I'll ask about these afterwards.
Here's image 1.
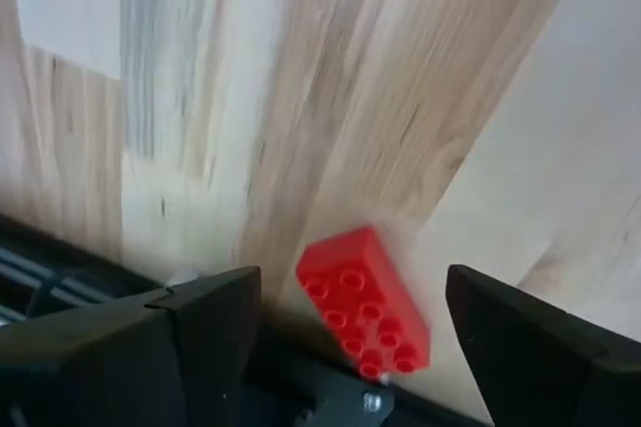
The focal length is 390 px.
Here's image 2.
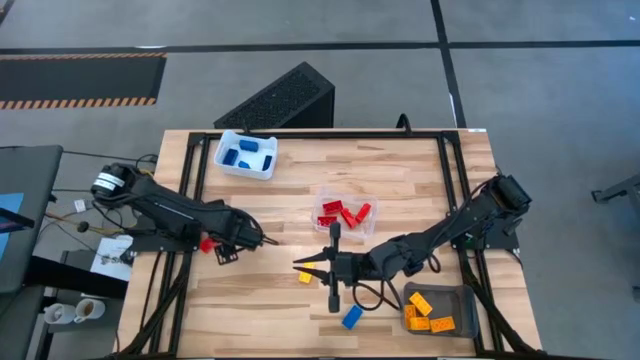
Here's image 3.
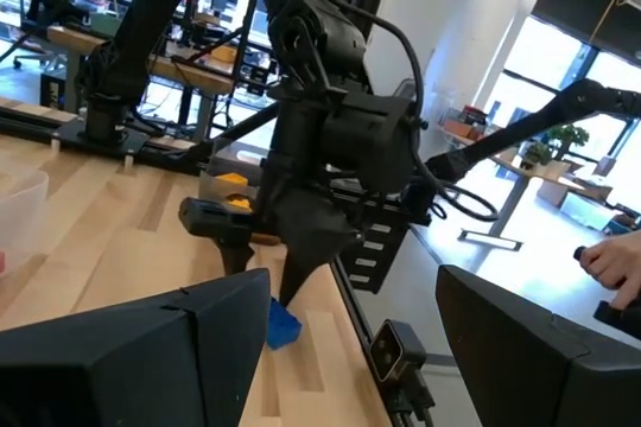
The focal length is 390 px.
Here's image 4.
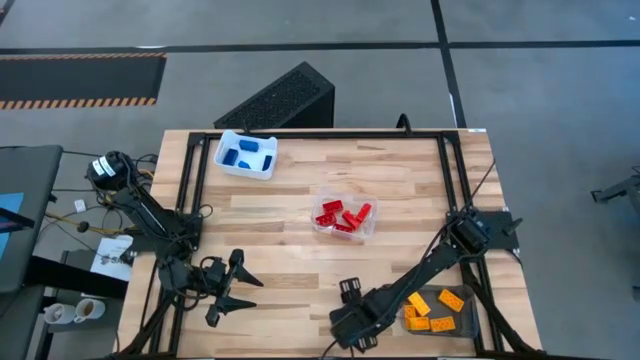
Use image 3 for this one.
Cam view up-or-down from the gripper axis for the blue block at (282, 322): down
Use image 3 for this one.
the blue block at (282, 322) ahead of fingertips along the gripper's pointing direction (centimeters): 22.7
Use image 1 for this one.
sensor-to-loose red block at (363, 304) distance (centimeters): 14.6
